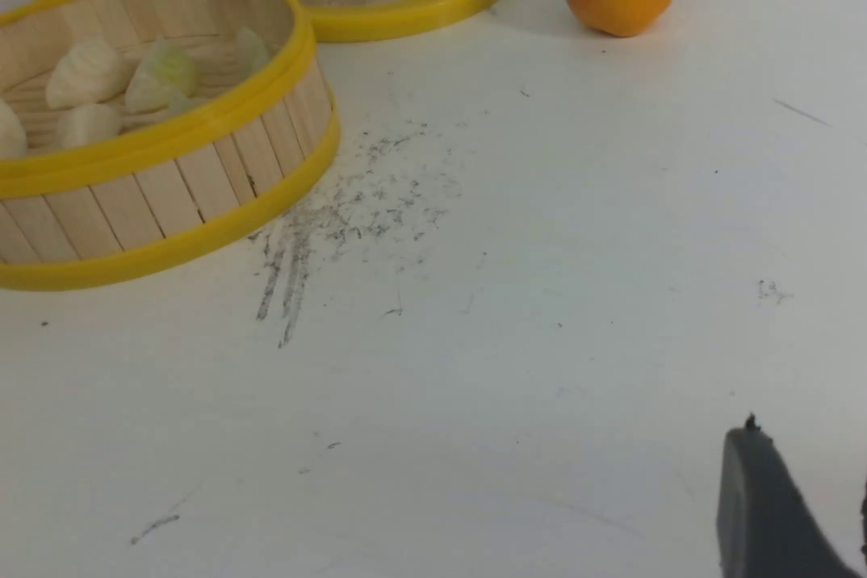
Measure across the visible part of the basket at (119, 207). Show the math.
Actual span ≈ 16.0 cm
Edge pixels: (29, 144), (337, 144)
Apparent span = 337 - 29 = 308 px
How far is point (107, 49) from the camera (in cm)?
42.7
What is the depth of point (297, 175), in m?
0.381
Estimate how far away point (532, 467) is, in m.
0.255
